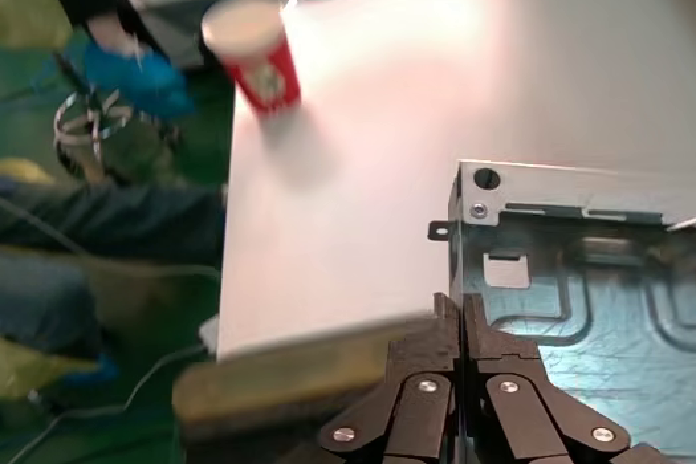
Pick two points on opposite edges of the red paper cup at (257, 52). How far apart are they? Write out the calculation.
Physical size ≈ 7.4 cm
Edges: (220, 61), (287, 46)
Apparent size = √((287 - 220)² + (61 - 46)²) = 69 px
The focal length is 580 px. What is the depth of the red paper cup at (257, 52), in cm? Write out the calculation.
Depth = focal length · physical size / apparent size = 580 · 7.4 / 69 = 62.2 cm
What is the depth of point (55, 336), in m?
1.134
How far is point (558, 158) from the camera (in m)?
0.566
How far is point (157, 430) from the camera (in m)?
1.507
